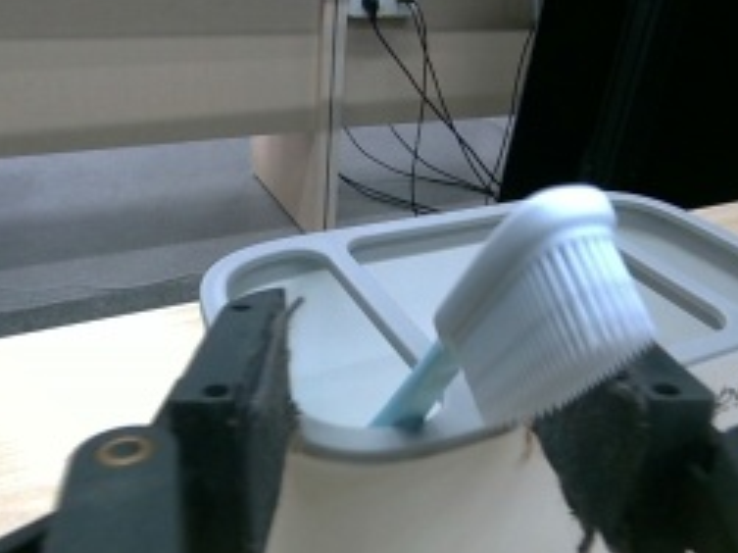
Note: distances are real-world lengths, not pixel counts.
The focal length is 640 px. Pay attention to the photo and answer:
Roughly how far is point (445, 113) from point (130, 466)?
5.787 feet

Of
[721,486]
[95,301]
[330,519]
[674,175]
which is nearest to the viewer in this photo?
[721,486]

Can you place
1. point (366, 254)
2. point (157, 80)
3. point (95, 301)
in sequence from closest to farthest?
point (366, 254)
point (157, 80)
point (95, 301)

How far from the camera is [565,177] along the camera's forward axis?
4.841 ft

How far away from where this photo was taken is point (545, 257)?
0.220 feet

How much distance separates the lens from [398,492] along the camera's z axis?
0.358 feet

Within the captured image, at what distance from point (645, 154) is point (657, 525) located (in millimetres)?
1415

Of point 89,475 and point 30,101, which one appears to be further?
point 30,101

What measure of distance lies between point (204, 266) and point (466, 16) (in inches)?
36.93

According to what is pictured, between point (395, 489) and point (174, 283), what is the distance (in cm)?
158.6

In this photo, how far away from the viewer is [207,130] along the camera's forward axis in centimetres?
154.0

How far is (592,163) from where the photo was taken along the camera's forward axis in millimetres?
1415

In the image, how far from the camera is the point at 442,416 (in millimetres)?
111

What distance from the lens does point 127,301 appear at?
153.7 cm

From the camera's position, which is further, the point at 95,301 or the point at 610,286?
the point at 95,301

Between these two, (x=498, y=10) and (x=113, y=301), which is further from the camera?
(x=498, y=10)

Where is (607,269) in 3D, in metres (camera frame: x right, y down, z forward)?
(0.024, -0.001, 0.066)

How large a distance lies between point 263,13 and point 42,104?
51.1cm

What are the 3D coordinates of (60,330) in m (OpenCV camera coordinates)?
(-0.151, 0.027, 0.309)

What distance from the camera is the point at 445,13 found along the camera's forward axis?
161.4cm

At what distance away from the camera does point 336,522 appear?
0.112 m

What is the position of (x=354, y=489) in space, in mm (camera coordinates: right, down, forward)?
(-3, 36, 107)
